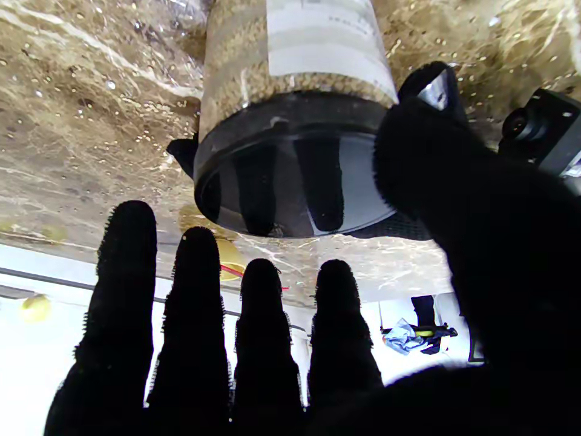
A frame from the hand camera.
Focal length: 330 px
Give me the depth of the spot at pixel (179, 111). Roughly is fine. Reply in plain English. Along the camera's viewing axis, the spot at pixel (179, 111) is 8 in out.
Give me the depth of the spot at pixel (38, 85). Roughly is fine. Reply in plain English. Along the camera's viewing axis, the spot at pixel (38, 85) is 7 in out.
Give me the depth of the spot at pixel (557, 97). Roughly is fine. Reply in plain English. Along the camera's viewing axis, the spot at pixel (557, 97) is 8 in out.
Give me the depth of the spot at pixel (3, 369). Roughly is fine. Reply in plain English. Along the camera's viewing axis, the spot at pixel (3, 369) is 18 in out.
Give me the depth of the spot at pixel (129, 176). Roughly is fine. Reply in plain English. Along the camera's viewing axis, the spot at pixel (129, 176) is 11 in out.
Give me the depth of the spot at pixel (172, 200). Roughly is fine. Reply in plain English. Along the camera's viewing axis, the spot at pixel (172, 200) is 13 in out.
